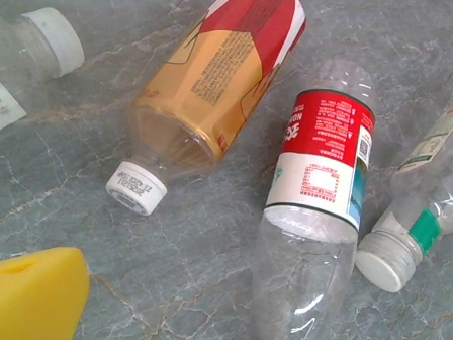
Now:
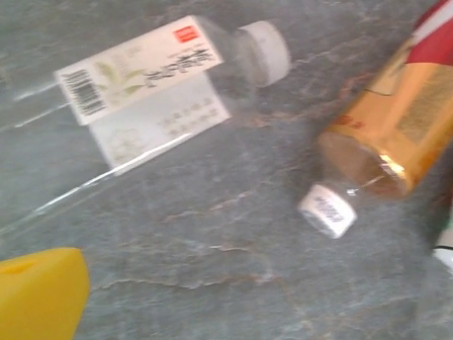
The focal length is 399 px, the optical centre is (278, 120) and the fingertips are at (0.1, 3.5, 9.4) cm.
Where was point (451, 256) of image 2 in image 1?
[274, 212]
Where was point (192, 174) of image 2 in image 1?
out of view
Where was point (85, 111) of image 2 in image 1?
out of view
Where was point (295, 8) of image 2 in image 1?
[99, 2]
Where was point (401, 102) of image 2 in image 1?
[196, 68]
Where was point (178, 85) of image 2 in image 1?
out of view
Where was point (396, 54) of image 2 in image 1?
[193, 28]
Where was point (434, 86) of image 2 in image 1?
[227, 51]
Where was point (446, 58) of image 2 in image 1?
[237, 25]
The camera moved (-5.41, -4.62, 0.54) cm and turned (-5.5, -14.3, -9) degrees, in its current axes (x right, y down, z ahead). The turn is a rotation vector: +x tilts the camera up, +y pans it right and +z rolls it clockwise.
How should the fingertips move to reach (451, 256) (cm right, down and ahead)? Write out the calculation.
Match in image 1: (274, 212)
Lens distortion: small
Corrected for the turn = (274, 212) rotated by (5.5, 14.3, 9) degrees = (363, 180)
Parallax in x = 363 - 451 = -88 px
Pixels from centre = 363 - 278 = 85 px
Depth = (focal length · move right - pixels from centre · move ahead) / parallax = (399 · (-5.41) - 85 · 0.54) / (-88) = (-2158.59 - 45.9) / (-88) = -2204.49 / (-88) = 25.1 cm
Right of the camera = (x - centre x) · depth / focal length = (451 - 278) · 25.1 / 399 = 10.9 cm
Down from the camera = (y - centre y) · depth / focal length = (256 - 120) · 25.1 / 399 = 8.6 cm
From the fingertips = (right, down, depth) - fingertips = (10.9, 8.6, 25.1) - (0.1, 3.5, 9.4) = (10.8, 5.1, 15.7) cm
If I closed now, would that point be between the fingertips? no
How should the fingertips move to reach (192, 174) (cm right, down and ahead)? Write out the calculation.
Match in image 1: out of view, so can't triangulate
Estimated depth ≈ 25.3 cm
Right of the camera = (x - centre x) · depth / focal length = (192 - 278) · 25.3 / 399 = -5.5 cm
Down from the camera = (y - centre y) · depth / focal length = (174 - 120) · 25.3 / 399 = 3.4 cm
From the fingertips = (right, down, depth) - fingertips = (-5.5, 3.4, 25.3) - (0.1, 3.5, 9.4) = (-5.6, -0.1, 15.9) cm
If I closed now, would that point be between the fingertips? no
